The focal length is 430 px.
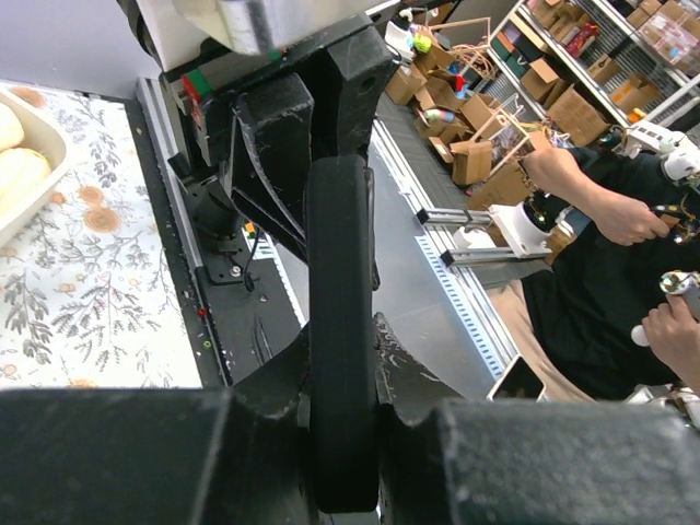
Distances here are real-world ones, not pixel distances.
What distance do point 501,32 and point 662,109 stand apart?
62.79 inches

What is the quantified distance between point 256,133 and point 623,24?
13.390ft

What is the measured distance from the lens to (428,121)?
125.40 inches

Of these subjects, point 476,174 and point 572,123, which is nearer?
point 476,174

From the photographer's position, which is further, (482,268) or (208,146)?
(482,268)

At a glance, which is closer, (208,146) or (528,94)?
(208,146)

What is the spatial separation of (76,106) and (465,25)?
14.101 ft

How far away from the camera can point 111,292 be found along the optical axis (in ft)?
1.597

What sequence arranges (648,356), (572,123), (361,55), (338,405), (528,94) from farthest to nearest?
1. (528,94)
2. (572,123)
3. (648,356)
4. (361,55)
5. (338,405)

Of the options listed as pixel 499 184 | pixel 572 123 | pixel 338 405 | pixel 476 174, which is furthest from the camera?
pixel 572 123

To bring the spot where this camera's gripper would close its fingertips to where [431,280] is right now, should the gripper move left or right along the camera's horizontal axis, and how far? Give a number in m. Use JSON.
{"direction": "right", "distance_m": 0.156}

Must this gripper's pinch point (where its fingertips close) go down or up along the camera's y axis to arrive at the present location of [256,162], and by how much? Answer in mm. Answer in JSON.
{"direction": "up", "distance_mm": 52}

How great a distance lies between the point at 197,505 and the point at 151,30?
116 millimetres

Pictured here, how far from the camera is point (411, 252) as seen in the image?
0.847 metres

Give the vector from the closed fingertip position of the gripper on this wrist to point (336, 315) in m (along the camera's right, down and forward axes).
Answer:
(-0.001, -0.010, -0.068)

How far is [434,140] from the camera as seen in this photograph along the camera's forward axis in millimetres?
3171

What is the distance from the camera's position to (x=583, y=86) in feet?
11.300

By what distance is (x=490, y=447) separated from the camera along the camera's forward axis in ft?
0.114

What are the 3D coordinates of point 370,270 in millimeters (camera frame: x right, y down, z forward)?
(4, 1, 84)

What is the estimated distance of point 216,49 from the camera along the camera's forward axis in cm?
11.8

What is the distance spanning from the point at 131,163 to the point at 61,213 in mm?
134

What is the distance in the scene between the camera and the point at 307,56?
0.408 feet

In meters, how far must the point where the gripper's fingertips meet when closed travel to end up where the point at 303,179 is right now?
0.054

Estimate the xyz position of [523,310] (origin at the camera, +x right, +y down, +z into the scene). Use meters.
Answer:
(0.423, 0.107, 1.047)

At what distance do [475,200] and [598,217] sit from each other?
222.5 cm

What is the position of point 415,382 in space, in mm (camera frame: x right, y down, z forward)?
(13, 23, 86)

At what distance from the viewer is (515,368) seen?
79.7 centimetres
